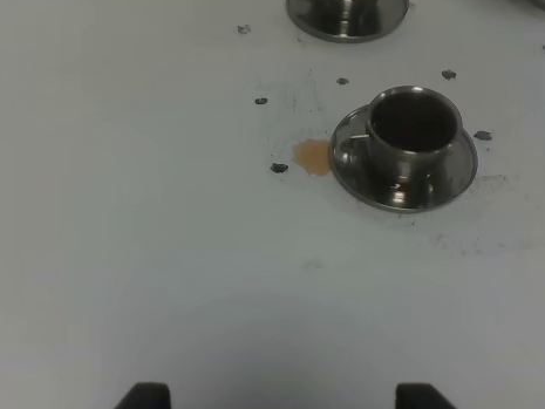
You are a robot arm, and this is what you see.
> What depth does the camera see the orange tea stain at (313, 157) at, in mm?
That's 463 millimetres.
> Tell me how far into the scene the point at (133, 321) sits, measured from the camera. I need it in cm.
Approximately 38.5 centimetres.
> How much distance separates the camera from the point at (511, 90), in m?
Somewhere near 0.507 metres.
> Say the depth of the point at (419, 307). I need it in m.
About 0.396 metres.
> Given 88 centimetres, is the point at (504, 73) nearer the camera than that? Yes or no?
Yes.
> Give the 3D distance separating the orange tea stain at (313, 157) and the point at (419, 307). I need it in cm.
approx 12.3 centimetres
